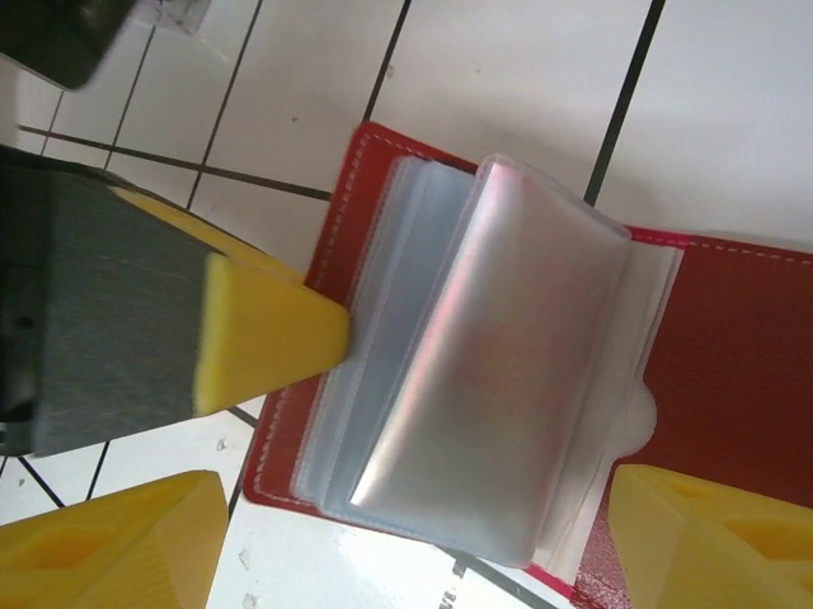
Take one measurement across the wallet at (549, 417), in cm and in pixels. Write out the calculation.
Actual size ≈ 9.2 cm
Edges: (503, 564), (613, 221)
Size in the image = √((613 − 503)² + (564 − 221)²) = 360 px
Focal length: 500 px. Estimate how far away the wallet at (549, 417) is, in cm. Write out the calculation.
Depth = focal length × actual size ÷ size in the image = 500 × 9.2 ÷ 360 = 12.8 cm
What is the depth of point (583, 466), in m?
0.142
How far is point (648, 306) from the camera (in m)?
0.140
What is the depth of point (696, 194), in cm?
13.9
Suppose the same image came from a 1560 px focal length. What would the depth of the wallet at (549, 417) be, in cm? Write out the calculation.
Depth = focal length × actual size ÷ size in the image = 1560 × 9.2 ÷ 360 = 39.9 cm
